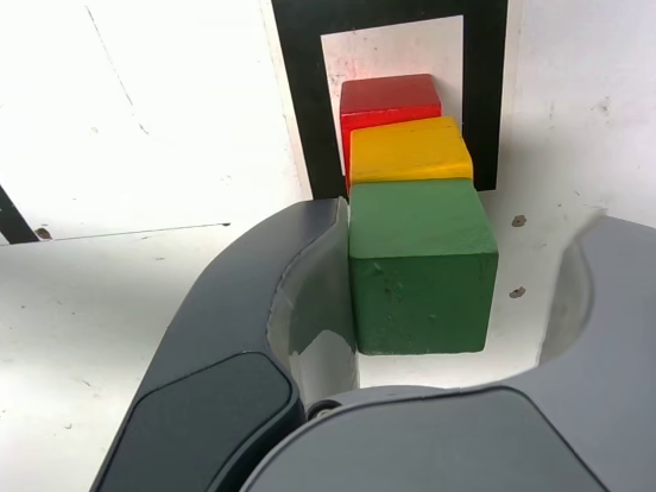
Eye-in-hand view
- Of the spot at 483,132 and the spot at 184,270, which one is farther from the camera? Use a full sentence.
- Between the spot at 184,270 and the spot at 483,132, the object deeper in the scene is the spot at 184,270.
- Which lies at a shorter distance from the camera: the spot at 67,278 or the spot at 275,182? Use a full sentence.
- From the camera's viewpoint, the closer of the spot at 67,278 and the spot at 275,182 is the spot at 275,182.
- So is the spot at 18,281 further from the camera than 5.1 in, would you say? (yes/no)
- yes
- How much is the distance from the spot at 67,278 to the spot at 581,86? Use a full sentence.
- The segment joining the spot at 67,278 and the spot at 581,86 has a length of 12.3 in.
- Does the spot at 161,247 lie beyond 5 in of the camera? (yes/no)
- yes
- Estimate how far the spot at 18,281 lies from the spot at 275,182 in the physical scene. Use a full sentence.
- A string stretched from the spot at 275,182 to the spot at 18,281 would measure 7.5 in.
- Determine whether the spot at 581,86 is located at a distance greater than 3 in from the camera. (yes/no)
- yes
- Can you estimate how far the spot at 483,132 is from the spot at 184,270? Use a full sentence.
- A straight line from the spot at 184,270 to the spot at 483,132 would be 7.5 in long.
